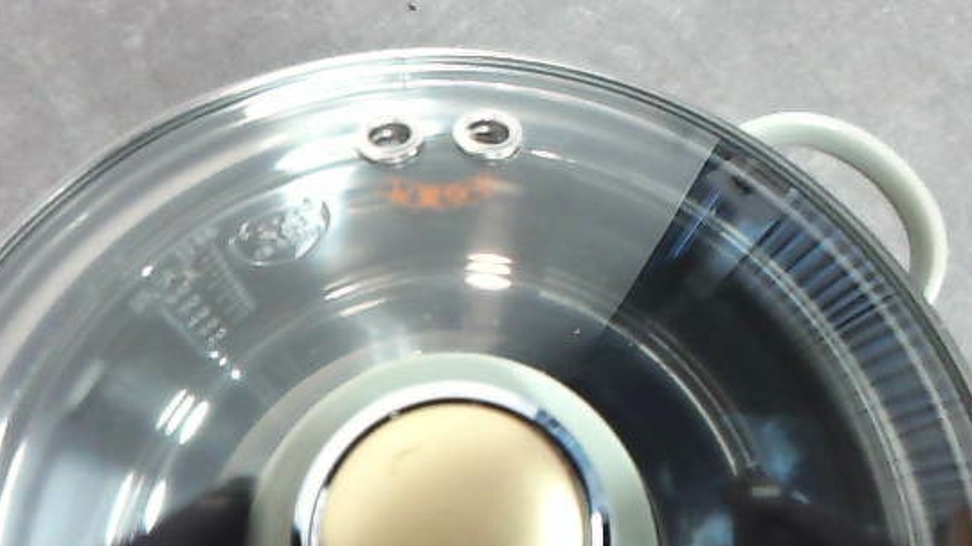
1. From the tips of the fingers, how far is it to the lid @ (445, 260)?
3.9 inches
